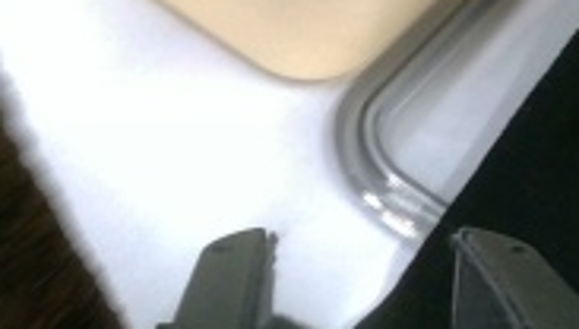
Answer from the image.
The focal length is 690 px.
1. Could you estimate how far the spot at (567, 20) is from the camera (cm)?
23.2 centimetres.
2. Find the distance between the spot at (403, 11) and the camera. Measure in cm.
21.2 centimetres.
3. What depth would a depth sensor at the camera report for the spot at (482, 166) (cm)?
19.2 centimetres.
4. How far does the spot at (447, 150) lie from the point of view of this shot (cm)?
20.0 centimetres.
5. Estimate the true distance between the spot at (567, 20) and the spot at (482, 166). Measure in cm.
7.3 centimetres.
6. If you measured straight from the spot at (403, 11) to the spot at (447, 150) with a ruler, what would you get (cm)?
4.5 centimetres.
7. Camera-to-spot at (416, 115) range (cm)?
20.7 centimetres.
